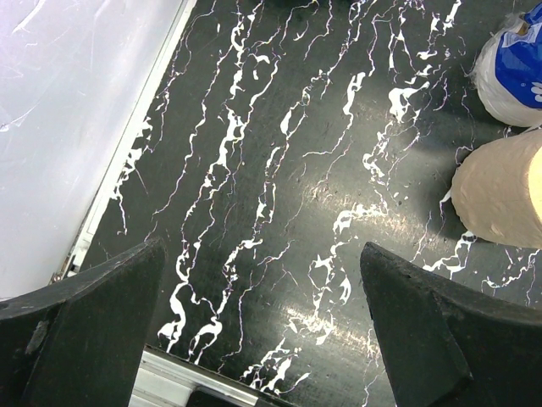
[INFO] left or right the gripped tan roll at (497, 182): right
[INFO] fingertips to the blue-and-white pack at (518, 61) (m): 0.312
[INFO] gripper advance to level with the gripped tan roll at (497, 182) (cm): 12.5
